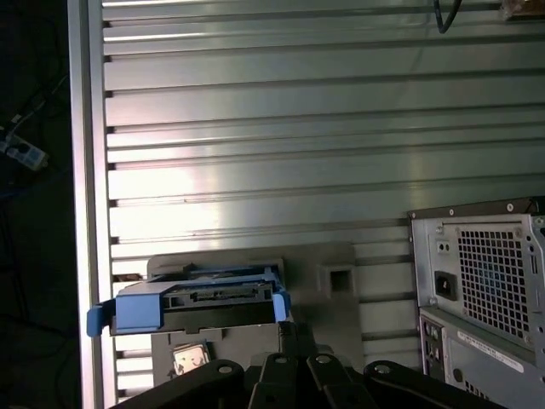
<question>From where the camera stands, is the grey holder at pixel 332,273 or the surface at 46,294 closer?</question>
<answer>grey holder at pixel 332,273</answer>
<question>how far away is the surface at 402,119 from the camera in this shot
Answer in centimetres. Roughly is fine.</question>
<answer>37</answer>
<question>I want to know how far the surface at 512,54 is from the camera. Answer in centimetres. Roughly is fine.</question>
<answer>38</answer>
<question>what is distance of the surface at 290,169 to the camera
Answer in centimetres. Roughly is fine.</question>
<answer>37</answer>
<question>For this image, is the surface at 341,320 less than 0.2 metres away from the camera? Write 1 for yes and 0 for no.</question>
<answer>0</answer>
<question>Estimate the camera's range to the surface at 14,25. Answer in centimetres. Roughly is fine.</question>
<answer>121</answer>
